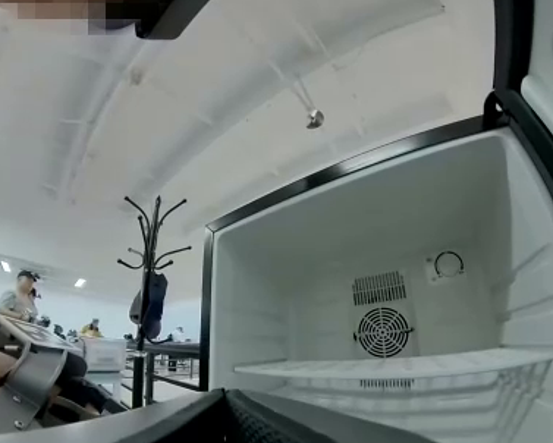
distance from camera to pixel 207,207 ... 13.6 ft
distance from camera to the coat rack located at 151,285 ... 2.9 ft
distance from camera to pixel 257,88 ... 8.7 ft
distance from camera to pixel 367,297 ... 1.2 ft
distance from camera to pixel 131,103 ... 7.7 ft
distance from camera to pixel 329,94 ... 9.2 ft
